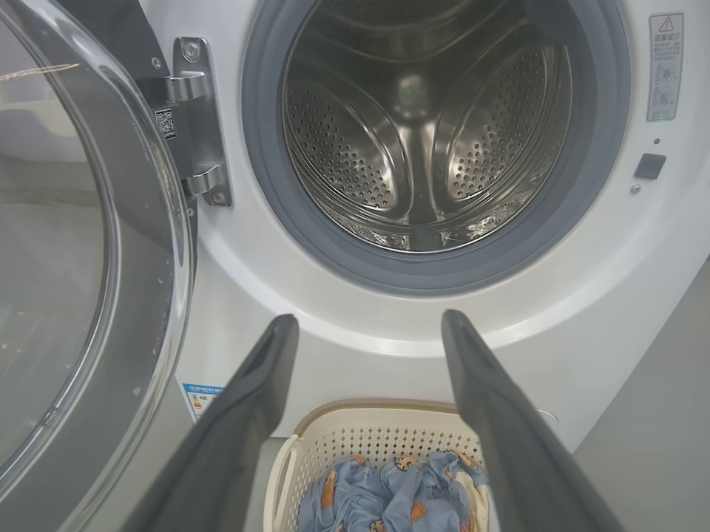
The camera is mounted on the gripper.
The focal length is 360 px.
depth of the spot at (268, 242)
0.383 m
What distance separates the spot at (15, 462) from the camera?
0.201 m
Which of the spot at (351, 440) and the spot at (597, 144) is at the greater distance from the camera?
The spot at (351, 440)
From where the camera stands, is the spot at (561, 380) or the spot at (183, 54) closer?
The spot at (183, 54)
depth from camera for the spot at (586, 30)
0.253 m
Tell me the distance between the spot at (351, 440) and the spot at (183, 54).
0.474 m
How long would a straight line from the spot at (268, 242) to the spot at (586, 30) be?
0.335 m
